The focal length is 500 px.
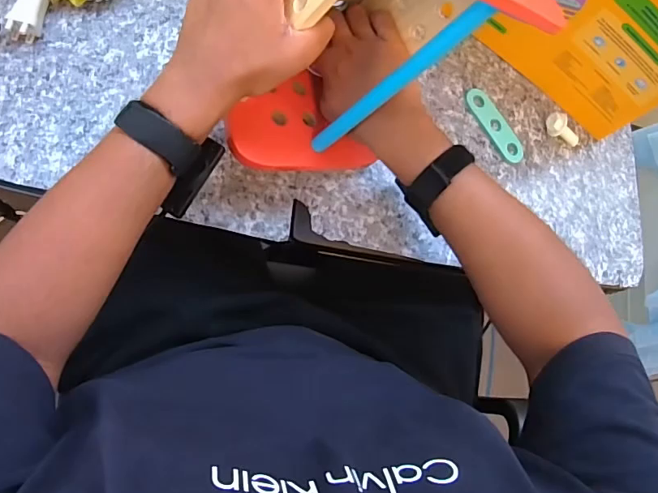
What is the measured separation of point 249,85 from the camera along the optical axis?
338 mm

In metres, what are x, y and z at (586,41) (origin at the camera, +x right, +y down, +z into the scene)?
(0.309, -0.219, 0.486)

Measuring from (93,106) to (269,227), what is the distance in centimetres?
21.3

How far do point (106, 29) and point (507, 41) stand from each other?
1.573 ft

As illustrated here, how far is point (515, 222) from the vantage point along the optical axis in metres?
0.38

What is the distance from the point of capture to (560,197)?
0.57 meters

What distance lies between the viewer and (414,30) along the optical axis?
1.373ft

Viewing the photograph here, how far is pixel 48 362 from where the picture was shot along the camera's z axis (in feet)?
0.98

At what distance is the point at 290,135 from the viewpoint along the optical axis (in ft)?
1.41

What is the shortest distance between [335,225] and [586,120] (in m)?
0.39

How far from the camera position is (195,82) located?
0.32 metres

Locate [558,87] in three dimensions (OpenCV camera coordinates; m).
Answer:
(0.305, -0.191, 0.575)

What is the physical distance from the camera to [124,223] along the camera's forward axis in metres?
0.31

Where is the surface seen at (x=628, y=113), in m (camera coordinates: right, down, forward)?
(0.392, -0.150, 0.540)

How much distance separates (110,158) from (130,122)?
0.03 metres

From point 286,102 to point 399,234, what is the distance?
0.17 m

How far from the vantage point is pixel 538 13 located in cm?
28.9
